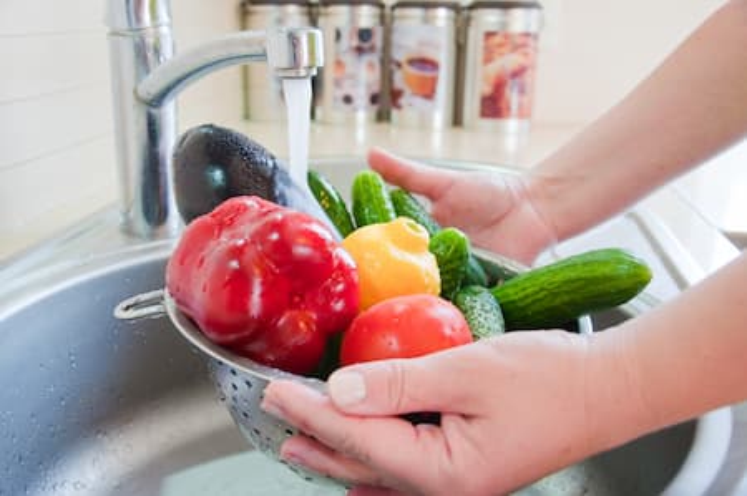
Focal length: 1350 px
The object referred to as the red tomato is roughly 7 centimetres long.
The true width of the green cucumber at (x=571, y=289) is 4 centimetres.
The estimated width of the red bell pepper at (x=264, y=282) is 11 centimetres.
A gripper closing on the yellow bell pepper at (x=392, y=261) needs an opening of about 7 centimetres.
